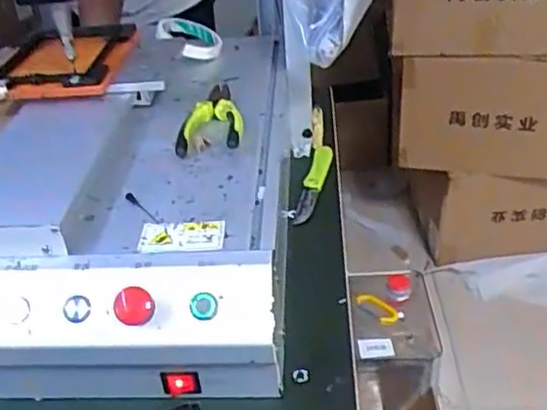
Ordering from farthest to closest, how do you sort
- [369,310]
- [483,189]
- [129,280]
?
[483,189] → [369,310] → [129,280]

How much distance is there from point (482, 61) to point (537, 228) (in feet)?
1.700

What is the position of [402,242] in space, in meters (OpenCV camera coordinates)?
(0.386, 0.112, 1.926)

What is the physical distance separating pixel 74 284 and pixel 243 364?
5.79 inches

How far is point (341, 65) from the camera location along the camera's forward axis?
2183 millimetres

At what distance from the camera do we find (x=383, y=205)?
2203 millimetres

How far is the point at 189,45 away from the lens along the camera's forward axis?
2.813ft

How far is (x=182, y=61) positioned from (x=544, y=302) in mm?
1268

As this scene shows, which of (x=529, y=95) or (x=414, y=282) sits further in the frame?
(x=529, y=95)

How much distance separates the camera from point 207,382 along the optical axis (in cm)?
52.2

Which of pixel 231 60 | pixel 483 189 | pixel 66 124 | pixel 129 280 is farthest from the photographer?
pixel 483 189

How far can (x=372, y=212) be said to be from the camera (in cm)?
221.9

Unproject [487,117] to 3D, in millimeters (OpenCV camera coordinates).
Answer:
(527, -215, 1596)

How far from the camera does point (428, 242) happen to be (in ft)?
6.193

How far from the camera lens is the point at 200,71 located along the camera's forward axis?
87.8 centimetres

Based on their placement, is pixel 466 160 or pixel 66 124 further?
pixel 466 160

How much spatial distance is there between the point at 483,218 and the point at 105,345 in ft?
4.849

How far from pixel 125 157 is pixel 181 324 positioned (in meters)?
0.246

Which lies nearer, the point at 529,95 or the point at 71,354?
the point at 71,354

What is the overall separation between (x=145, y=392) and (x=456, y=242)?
57.48 inches

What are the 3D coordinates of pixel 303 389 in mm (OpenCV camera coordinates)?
(25, 156, 542)

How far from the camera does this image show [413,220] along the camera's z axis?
2.057 metres

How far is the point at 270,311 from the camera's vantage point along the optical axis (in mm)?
483
